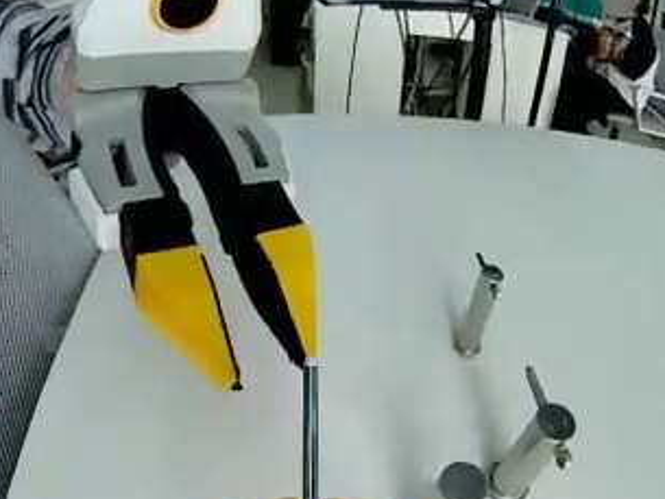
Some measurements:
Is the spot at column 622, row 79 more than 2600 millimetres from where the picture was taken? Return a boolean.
false
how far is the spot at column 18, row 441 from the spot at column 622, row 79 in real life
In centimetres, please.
Around 258.5 centimetres.
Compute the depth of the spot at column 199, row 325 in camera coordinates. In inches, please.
I'd estimate 5.2 inches.
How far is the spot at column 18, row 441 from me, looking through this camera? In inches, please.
That's 8.7 inches.
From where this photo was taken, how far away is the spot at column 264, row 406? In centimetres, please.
24.0 centimetres from the camera.
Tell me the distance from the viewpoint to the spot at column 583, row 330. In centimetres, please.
29.8 centimetres, roughly.
